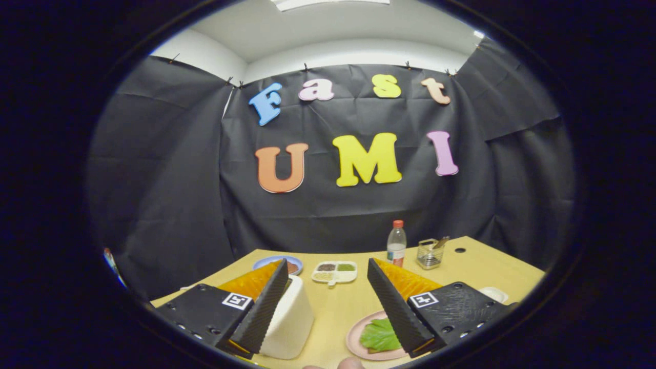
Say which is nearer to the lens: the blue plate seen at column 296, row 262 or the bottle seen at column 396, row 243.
The bottle is the nearer one.

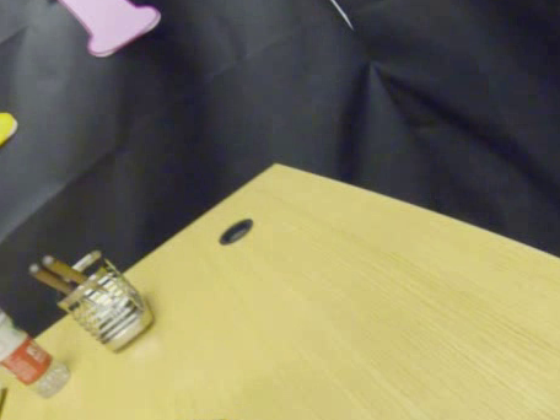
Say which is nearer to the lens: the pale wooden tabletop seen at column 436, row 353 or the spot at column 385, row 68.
The pale wooden tabletop seen at column 436, row 353 is the nearer one.

